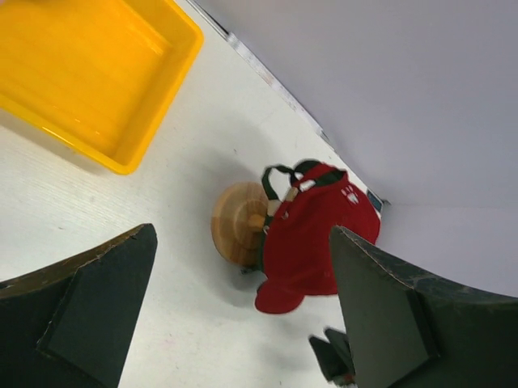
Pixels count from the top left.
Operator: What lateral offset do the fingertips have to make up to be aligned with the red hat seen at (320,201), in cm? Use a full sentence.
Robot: The horizontal offset in the image from the tool tip to the red hat seen at (320,201) is 9.0 centimeters to the right.
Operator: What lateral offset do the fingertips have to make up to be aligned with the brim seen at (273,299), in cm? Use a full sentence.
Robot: The horizontal offset in the image from the tool tip to the brim seen at (273,299) is 3.8 centimeters to the right.
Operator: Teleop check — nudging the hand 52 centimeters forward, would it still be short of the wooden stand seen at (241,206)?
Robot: No
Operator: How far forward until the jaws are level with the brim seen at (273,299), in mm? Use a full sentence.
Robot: The axial distance from the jaws to the brim seen at (273,299) is 110 millimeters.
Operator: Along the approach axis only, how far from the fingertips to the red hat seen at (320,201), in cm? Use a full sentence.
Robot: The approach depth from the fingertips to the red hat seen at (320,201) is about 16.9 centimeters.
